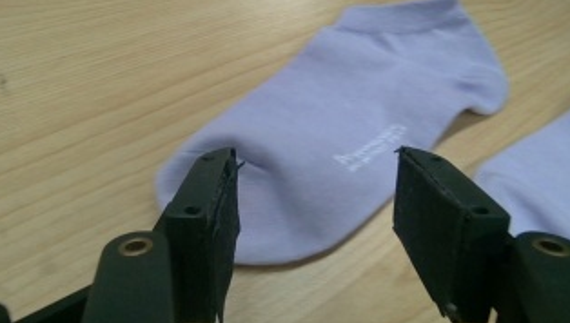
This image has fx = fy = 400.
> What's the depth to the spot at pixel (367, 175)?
16.3 centimetres
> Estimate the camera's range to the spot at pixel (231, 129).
17.0 centimetres
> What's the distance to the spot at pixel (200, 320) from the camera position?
7.6 centimetres
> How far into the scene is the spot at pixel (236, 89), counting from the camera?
19.3 centimetres
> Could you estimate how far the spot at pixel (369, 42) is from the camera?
20.4 centimetres
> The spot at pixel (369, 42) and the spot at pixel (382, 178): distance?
7.9 centimetres
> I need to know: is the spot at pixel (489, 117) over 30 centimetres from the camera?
no
